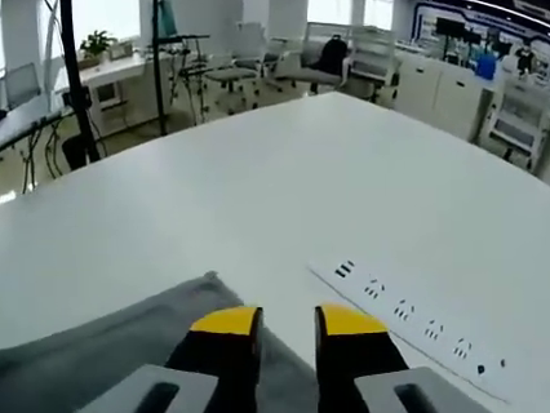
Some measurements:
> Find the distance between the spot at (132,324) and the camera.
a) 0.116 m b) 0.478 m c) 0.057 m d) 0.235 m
d
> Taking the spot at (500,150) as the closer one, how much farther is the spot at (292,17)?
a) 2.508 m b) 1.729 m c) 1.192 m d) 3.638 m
b
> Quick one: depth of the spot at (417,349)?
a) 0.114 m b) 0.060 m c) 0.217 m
c
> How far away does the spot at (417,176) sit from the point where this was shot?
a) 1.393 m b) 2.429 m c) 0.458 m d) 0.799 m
c
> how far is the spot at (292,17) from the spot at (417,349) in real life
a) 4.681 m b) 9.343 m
a
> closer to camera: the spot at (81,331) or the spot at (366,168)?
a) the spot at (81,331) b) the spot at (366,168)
a
